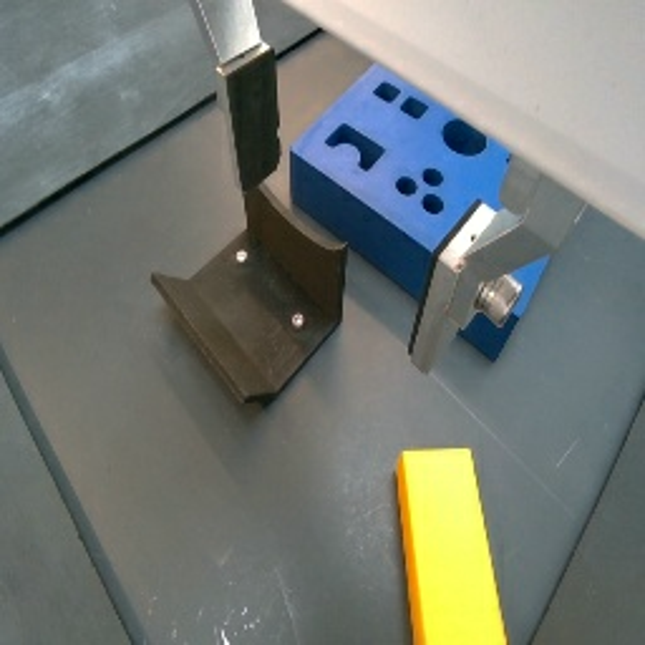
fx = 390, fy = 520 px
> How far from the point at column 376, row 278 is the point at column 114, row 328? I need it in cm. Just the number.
23.5
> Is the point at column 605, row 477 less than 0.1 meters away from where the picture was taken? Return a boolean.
False
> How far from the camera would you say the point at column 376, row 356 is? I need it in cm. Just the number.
33.0
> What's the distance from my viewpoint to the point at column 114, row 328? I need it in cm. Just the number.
34.0
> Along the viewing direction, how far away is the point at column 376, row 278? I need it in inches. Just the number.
14.4
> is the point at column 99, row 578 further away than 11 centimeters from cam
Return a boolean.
True
